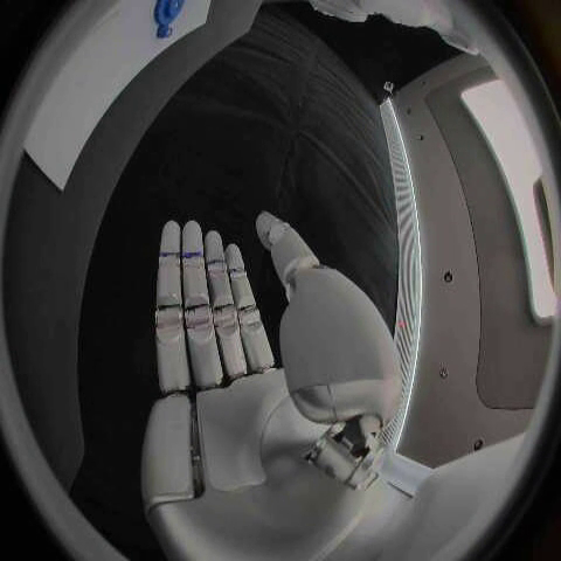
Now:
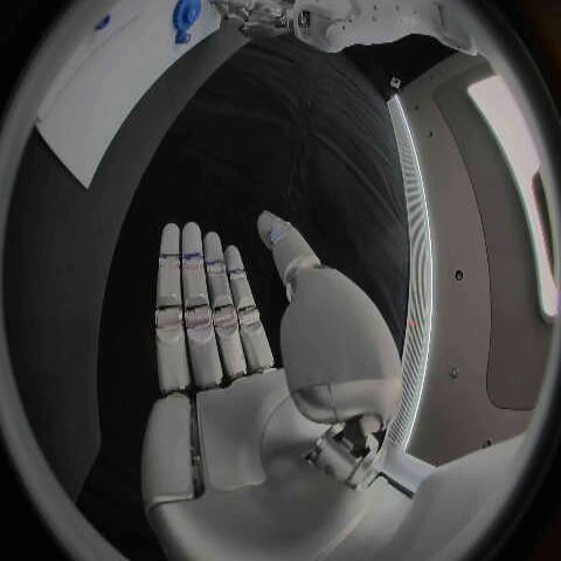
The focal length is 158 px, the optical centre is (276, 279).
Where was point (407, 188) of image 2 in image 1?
[397, 189]
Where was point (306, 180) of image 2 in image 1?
[295, 181]
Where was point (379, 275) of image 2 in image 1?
[368, 277]
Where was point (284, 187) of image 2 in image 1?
[272, 188]
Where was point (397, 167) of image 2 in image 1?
[388, 169]
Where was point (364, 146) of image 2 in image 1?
[354, 148]
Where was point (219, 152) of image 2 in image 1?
[205, 151]
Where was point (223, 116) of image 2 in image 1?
[211, 114]
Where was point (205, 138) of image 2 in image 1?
[191, 136]
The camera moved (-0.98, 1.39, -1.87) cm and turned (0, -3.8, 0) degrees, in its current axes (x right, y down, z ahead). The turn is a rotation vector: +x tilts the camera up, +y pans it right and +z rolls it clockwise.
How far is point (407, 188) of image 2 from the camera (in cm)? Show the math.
Match in image 1: (397, 189)
Lens distortion: too large to triangulate
Depth ≈ 117.4 cm
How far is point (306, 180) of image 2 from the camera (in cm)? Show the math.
Match in image 1: (295, 181)
Lens distortion: too large to triangulate
Depth ≈ 72.5 cm
